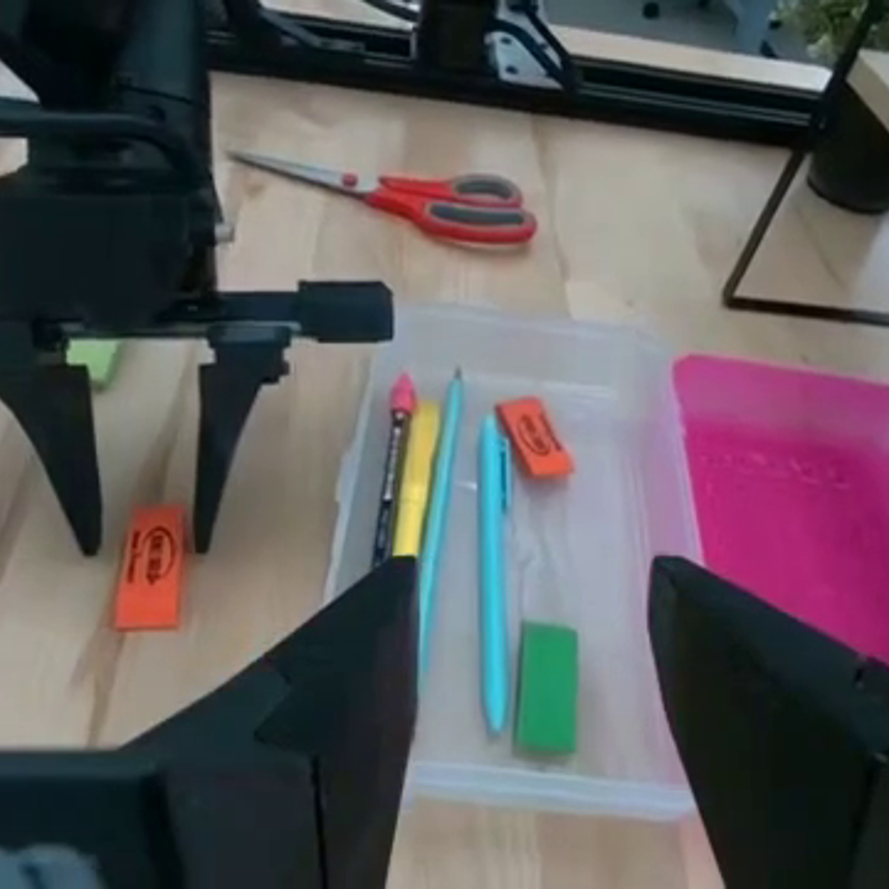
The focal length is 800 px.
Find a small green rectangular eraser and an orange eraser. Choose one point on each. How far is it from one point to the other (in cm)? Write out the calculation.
Small green rectangular eraser: at (546, 643), depth ≈ 29.0 cm
Orange eraser: at (151, 546), depth ≈ 29.8 cm
Gap in the image plane ≈ 15.1 cm
Depth gap = 29.8 − 29.0 = 0.8 cm
Straight-line distance = √(gap in the image plane² + depth gap²) = √(15.1² + 0.8²) = 15.1 cm
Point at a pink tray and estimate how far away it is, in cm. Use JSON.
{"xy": [855, 529], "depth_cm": 36.4}
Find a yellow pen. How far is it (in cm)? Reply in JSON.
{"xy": [428, 416], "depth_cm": 35.5}
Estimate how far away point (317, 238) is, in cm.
45.5
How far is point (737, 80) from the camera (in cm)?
65.3
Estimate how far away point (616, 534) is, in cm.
34.0
